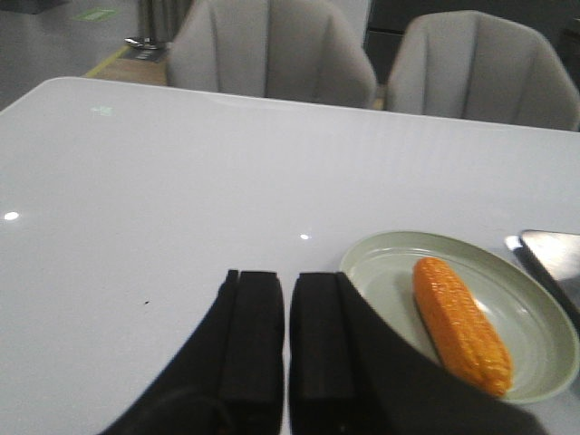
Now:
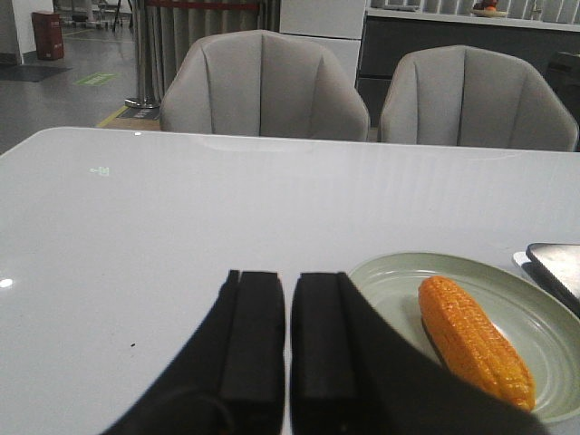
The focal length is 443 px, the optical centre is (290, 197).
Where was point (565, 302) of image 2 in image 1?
[549, 289]
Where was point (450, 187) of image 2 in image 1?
[452, 162]
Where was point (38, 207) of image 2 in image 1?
[47, 163]
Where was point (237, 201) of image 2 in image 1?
[242, 167]
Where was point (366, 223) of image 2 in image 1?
[367, 196]
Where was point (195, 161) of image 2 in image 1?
[200, 121]
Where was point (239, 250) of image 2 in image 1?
[243, 218]
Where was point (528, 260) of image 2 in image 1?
[519, 245]
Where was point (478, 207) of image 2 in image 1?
[477, 185]
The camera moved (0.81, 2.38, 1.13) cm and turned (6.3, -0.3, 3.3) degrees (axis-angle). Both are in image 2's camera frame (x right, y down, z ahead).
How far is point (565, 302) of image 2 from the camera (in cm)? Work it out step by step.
Same point in image 1: (549, 289)
Lens distortion: small
Corrected for the turn = (549, 289) rotated by (-6.3, 0.3, -3.3) degrees = (566, 326)
Parallax in y = 326 - 302 = 24 px
Pixels from centre = 326 - 197 = 129 px
Depth = (focal length * move down - pixels from centre * move ahead) / parallax = (443 * 2.38 - 129 * 1.13) / 24 = (1054.34 - 145.77) / 24 = 908.57 / 24 = 37.9 cm
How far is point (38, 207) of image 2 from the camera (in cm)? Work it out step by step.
Same point in image 1: (47, 163)
Lens distortion: small
Corrected for the turn = (47, 163) rotated by (-6.3, 0.3, -3.3) degrees = (50, 226)
Parallax in y = 226 - 207 = 19 px
Pixels from centre = 226 - 197 = 29 px
Depth = (focal length * move down - pixels from centre * move ahead) / parallax = (443 * 2.38 - 29 * 1.13) / 19 = (1054.34 - 32.77) / 19 = 1021.57 / 19 = 53.8 cm
